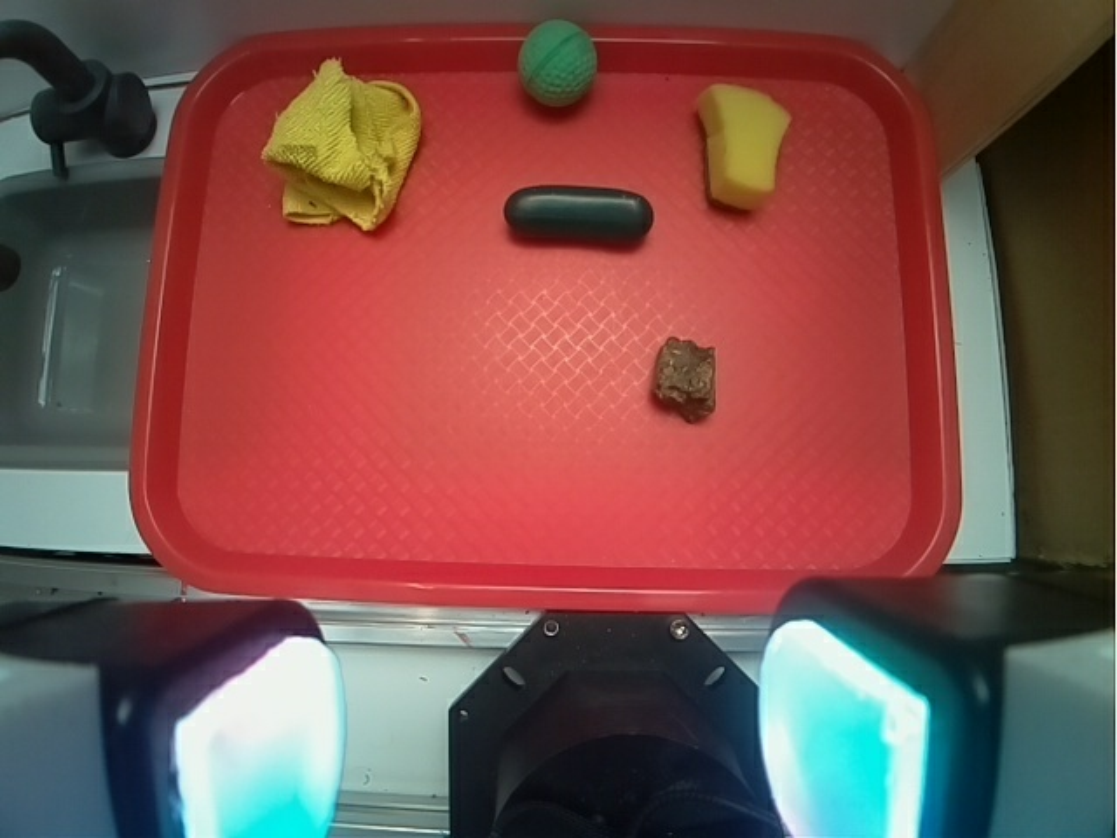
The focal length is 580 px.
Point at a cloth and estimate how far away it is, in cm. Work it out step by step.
Position in the image: (346, 147)
Endpoints: (310, 223), (367, 82)
Size in pixels = √((367 − 310)² + (223 − 82)²) = 152 px
Physical size ≈ 7.7 cm
Depth = focal length × physical size ÷ size in pixels = 580 × 7.7 ÷ 152 = 29.4 cm
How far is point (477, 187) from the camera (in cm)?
30.5
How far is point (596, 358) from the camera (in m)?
0.294
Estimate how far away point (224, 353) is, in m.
0.300
